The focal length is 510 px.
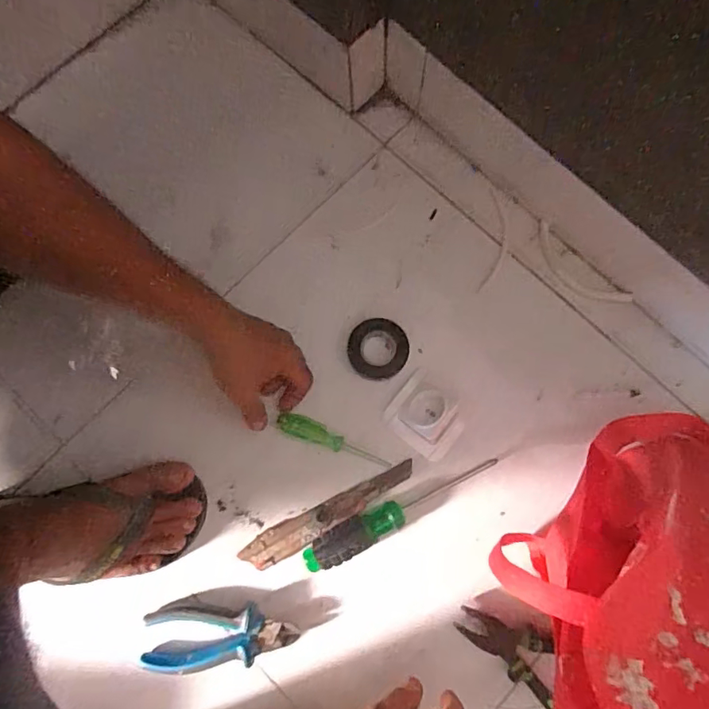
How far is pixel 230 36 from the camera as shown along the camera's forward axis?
0.63 meters

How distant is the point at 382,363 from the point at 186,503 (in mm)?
240

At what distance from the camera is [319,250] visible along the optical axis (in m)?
0.59

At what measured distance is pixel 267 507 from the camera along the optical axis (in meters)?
0.53

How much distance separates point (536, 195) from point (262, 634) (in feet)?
1.77

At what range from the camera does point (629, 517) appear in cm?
38.5

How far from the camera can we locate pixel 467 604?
495 millimetres

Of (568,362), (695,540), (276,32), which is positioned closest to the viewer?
(695,540)

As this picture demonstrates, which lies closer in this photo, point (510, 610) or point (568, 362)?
point (510, 610)

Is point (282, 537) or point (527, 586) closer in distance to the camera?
point (527, 586)

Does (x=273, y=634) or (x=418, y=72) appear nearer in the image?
(x=273, y=634)

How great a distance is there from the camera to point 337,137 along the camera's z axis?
2.006 ft

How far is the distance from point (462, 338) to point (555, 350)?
10.4 cm

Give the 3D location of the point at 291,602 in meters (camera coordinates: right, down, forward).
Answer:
(-0.061, 0.244, 0.507)

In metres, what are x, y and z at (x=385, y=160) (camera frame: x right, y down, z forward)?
(0.037, -0.232, 0.600)

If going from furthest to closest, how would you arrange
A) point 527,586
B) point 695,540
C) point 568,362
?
point 568,362 > point 695,540 > point 527,586

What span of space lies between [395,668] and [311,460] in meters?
0.22

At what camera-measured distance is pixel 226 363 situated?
492 millimetres

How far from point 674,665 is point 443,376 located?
12.13 inches

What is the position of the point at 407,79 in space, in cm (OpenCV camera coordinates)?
(6.1, -31.1, 56.9)

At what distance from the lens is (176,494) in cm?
50.7

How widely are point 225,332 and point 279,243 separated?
164mm

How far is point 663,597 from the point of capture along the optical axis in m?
0.41
